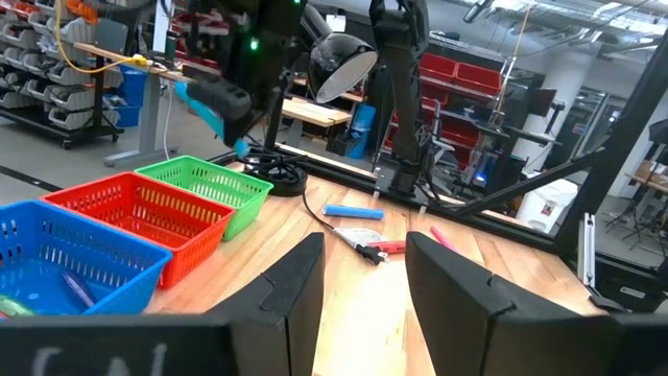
Straight-line range from the fingertips to the blue bin at [54, 241]: 35 centimetres.
The lateral shift required before the jaws line up with the blue marker at [242, 144] is 13 centimetres left.
The axial distance from the jaws to the blue marker at [242, 144] is 34 centimetres.
